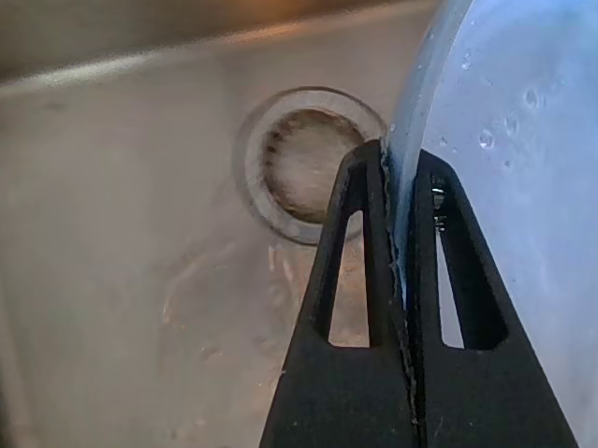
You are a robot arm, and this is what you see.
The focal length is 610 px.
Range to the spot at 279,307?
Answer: 42.9 cm
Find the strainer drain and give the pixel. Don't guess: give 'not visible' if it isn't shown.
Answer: 304,159
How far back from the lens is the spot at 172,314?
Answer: 41.7 cm
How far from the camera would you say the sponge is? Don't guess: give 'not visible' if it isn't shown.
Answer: not visible
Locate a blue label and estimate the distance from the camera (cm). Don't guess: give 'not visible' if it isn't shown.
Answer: not visible
